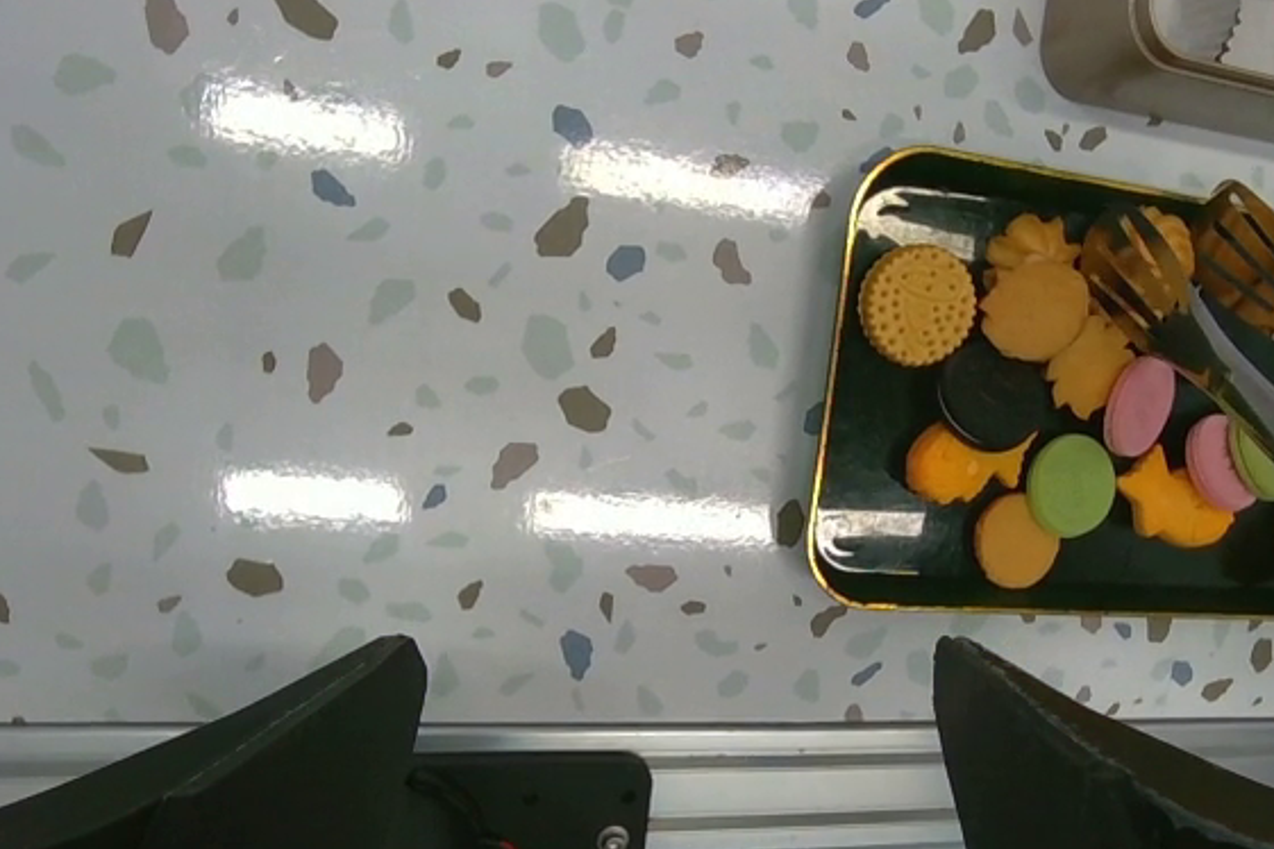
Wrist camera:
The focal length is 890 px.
With pixel rows counted downward from the top edge, which has the smaller row number, the orange cookie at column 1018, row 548 or the dark round?
the dark round

With y measured downward from the top of the image, whose center has the lower y number, the dark round or the orange cookie?
the dark round

If the robot shifts sideways to the camera's right, does it go toward or away from the orange cookie?
toward

